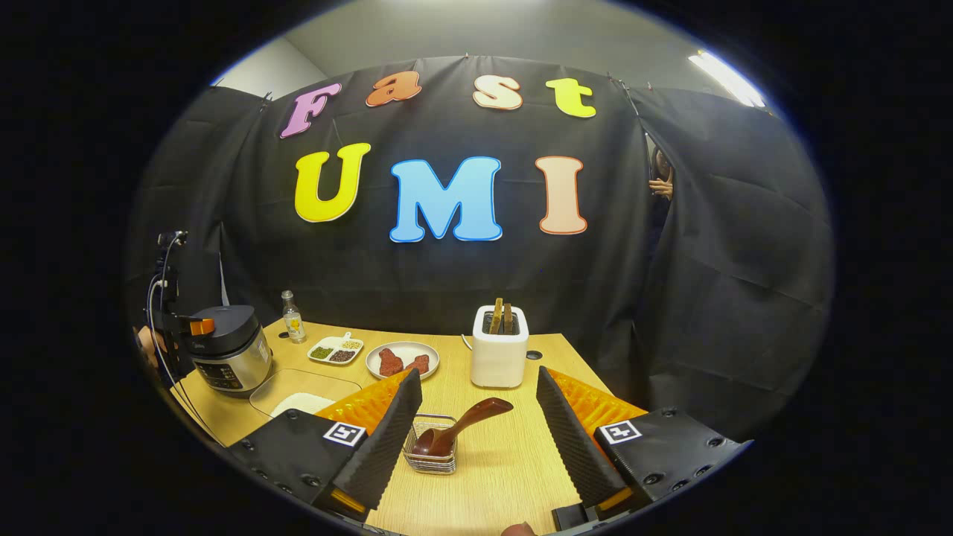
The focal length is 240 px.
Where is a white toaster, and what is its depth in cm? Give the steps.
Position in the image: (500, 357)
Opposite edges: (472, 341), (526, 346)
Span in pixels = √((526 − 472)² + (346 − 341)²) = 54 px
Real span ≈ 10.6 cm
Distance = focal length × real span ÷ span in pixels = 240 × 10.6 ÷ 54 = 47.1 cm
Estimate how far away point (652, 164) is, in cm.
63.7
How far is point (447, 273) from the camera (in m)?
0.80
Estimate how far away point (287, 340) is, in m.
0.62
